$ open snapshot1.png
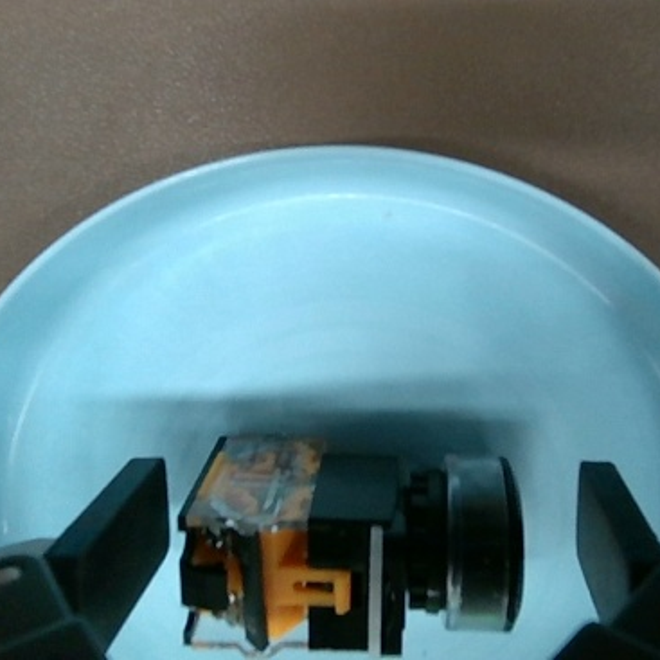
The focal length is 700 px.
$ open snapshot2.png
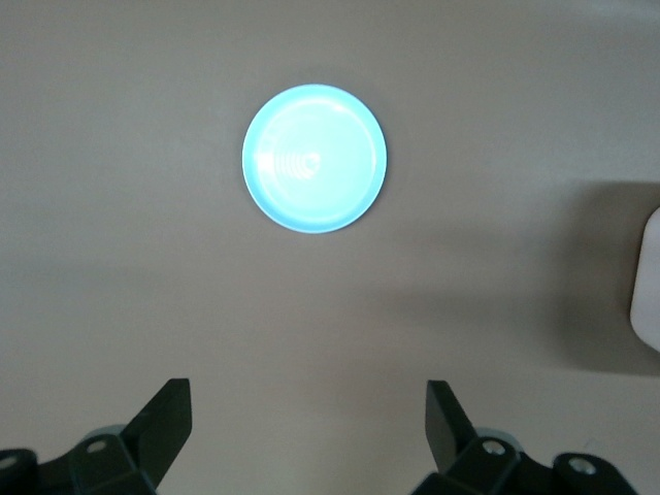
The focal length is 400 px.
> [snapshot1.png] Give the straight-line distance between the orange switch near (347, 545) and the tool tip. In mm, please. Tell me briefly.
approx 32 mm
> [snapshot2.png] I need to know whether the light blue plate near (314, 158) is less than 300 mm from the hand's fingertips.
No
